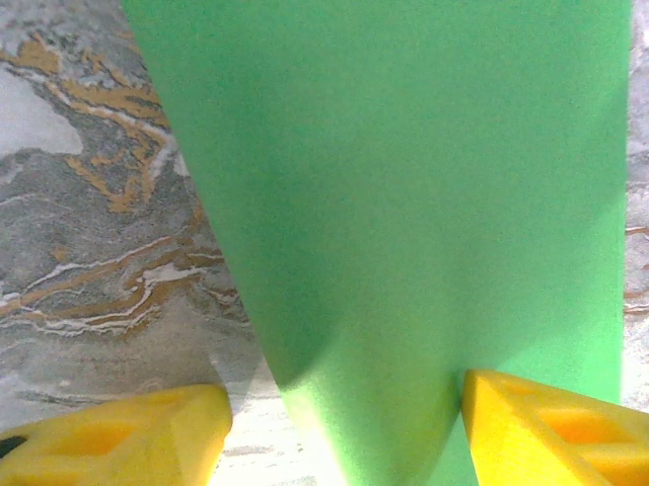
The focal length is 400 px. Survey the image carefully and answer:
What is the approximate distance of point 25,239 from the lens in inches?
2.76

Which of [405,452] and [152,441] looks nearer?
[152,441]

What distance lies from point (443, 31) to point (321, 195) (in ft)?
0.12

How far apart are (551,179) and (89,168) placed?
0.09m

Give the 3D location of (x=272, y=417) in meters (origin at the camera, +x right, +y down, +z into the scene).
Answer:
(-0.014, 0.042, 0.095)

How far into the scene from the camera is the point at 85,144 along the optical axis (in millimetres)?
67

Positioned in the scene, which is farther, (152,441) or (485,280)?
(485,280)

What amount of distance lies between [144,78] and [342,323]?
0.06 metres

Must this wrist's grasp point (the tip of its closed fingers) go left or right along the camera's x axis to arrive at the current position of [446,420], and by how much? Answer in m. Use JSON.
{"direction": "right", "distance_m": 0.029}

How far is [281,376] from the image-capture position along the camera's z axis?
90 millimetres

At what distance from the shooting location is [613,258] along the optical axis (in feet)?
0.32

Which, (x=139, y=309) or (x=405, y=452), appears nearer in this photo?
(x=139, y=309)

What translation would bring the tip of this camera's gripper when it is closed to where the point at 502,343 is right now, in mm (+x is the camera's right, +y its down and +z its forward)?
(42, -10, 5)

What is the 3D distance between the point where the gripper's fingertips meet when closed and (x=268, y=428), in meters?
0.02

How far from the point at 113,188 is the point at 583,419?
0.09m

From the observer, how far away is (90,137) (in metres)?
0.07

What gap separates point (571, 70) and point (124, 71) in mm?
83

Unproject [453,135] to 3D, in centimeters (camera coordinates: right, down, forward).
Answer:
(2.4, -2.1, 7.7)

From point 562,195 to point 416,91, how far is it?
4.3cm

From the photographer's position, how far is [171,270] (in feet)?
0.25

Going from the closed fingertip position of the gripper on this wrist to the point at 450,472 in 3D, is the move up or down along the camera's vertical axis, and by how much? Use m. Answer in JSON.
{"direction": "down", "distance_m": 0.027}

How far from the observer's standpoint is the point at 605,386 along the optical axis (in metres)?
0.12

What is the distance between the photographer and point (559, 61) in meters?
0.08

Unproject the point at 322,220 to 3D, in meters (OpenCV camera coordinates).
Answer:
(-0.001, -0.005, 0.077)

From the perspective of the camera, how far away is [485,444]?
8.2 cm
